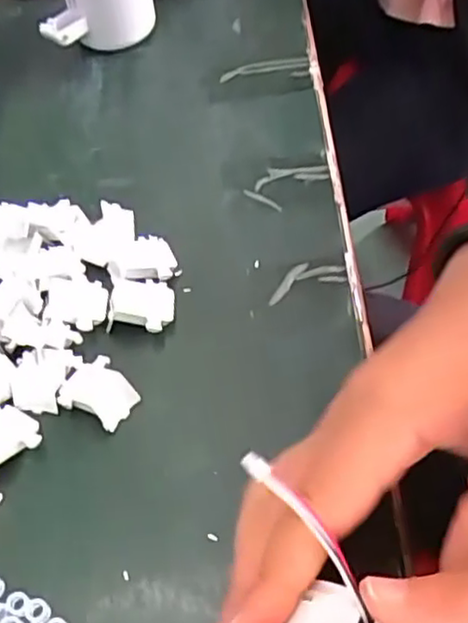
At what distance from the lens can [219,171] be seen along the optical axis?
1.297 ft

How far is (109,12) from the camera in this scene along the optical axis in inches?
18.39

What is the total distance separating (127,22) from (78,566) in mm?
375

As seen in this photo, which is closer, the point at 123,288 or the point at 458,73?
the point at 123,288

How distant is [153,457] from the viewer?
279 millimetres

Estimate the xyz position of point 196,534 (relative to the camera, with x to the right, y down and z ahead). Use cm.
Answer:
(-1.5, 9.0, 25.6)

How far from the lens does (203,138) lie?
1.363 ft

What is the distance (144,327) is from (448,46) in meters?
0.581

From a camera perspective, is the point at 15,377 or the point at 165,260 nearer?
the point at 15,377

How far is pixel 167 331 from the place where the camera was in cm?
31.8

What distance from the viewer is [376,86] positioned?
2.575ft

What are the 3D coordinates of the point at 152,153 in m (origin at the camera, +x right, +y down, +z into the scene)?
(-0.049, -0.092, 0.407)

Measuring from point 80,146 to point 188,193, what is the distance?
0.078 m

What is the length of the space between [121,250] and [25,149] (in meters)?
0.119

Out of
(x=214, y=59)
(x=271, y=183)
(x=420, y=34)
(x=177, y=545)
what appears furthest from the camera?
(x=420, y=34)

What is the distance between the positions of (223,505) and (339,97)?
2.099 feet

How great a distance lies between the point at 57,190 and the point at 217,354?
0.520 feet

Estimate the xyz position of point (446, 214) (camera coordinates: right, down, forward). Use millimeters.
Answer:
(263, -117, 849)

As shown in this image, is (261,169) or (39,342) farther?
(261,169)

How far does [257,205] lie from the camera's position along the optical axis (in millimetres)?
376

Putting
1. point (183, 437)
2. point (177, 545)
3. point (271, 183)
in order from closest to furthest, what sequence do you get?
1. point (177, 545)
2. point (183, 437)
3. point (271, 183)

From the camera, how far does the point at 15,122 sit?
0.435 metres

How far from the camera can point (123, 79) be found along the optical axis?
459mm
